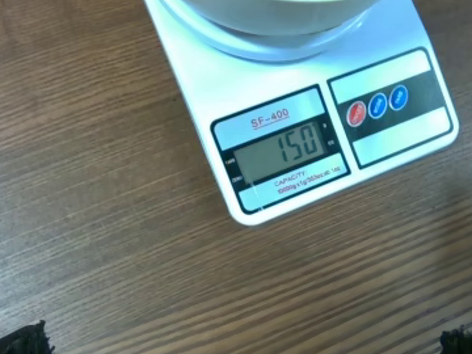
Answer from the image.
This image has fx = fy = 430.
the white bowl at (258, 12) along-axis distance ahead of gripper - 11.9 cm.
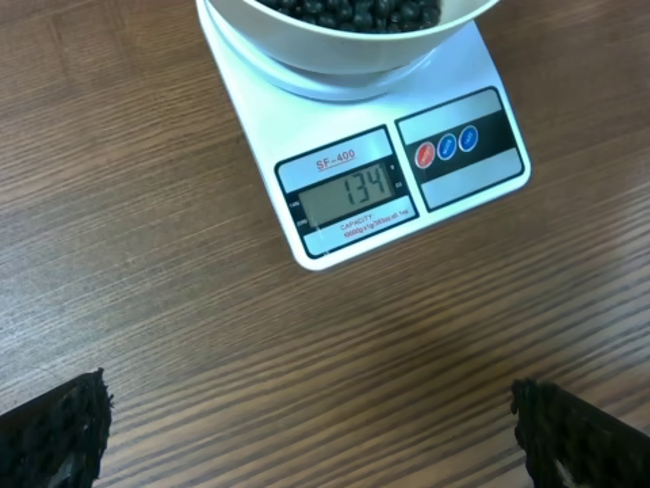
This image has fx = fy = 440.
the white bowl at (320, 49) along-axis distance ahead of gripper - 11.9 cm.
